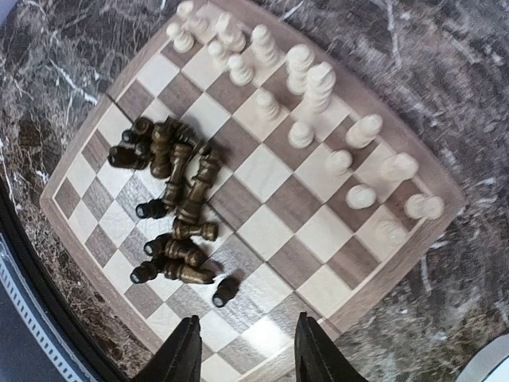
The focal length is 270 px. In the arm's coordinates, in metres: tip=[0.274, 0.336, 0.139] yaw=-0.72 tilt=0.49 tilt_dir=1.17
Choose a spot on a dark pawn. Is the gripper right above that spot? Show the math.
Dark pawn: at (228, 286)
Spot straight below the gripper: (271, 266)
Offset right in the image ≈ -0.030 m
Offset up in the image ≈ -0.016 m
Image right, in the arm's axes = (cos(yaw), sin(yaw)) = (cos(-0.72), sin(-0.72)) = (0.752, -0.659)
Image up, in the arm's axes = (-sin(yaw), cos(yaw)) = (0.659, 0.752)
Move = offset right * image right + offset up * image up = -0.030 * (0.752, -0.659) + (-0.016) * (0.659, 0.752) = (-0.033, 0.008) m
Target = tip + move = (0.274, 0.336) + (-0.033, 0.008) = (0.241, 0.344) m
Length of the move = sqrt((-0.033)^2 + 0.008^2) = 0.034 m
Lined up (within 0.02 m)? 0.034 >= 0.02, so no
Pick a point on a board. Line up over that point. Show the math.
Board: at (305, 252)
Spot straight below the gripper: (271, 266)
Offset right in the image ≈ 0.023 m
Offset up in the image ≈ 0.010 m
Image right, in the arm's axes = (cos(yaw), sin(yaw)) = (cos(-0.72), sin(-0.72)) = (0.752, -0.659)
Image up, in the arm's axes = (-sin(yaw), cos(yaw)) = (0.659, 0.752)
Move = offset right * image right + offset up * image up = 0.023 * (0.752, -0.659) + 0.010 * (0.659, 0.752) = (0.024, -0.008) m
Target = tip + move = (0.274, 0.336) + (0.024, -0.008) = (0.298, 0.328) m
Length of the move = sqrt(0.024^2 + (-0.008)^2) = 0.025 m
Lined up before moving (within 0.02 m)? 0.025 >= 0.02, so no
